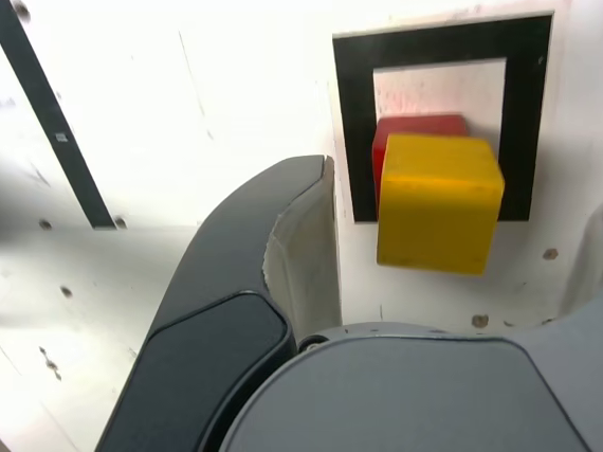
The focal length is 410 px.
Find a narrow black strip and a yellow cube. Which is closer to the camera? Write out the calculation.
Narrow black strip: at (50, 112), depth ≈ 24.9 cm
Yellow cube: at (437, 201), depth ≈ 14.3 cm
Compare the depths: 14.3 < 24.9
Closer: yellow cube
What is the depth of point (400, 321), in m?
0.282
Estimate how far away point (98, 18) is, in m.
0.214
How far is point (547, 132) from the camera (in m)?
0.202
